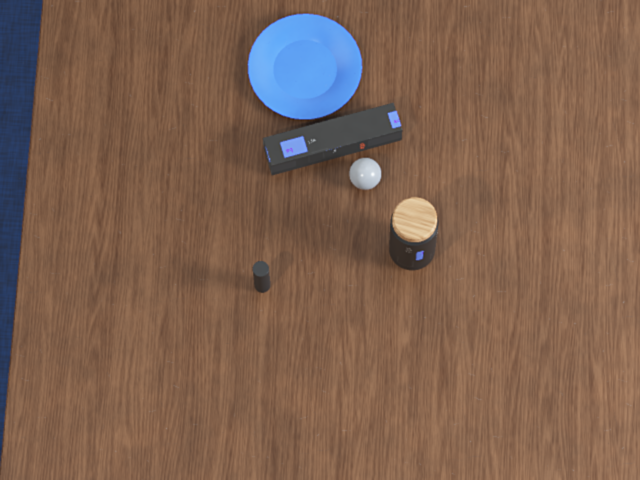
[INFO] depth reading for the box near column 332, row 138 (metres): 3.16
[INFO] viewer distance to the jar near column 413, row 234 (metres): 3.02
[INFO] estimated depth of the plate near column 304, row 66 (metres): 3.23
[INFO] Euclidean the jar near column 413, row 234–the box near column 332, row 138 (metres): 0.22
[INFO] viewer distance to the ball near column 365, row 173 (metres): 3.14
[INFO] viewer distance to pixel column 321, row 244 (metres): 3.15
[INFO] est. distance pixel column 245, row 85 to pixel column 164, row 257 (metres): 0.27
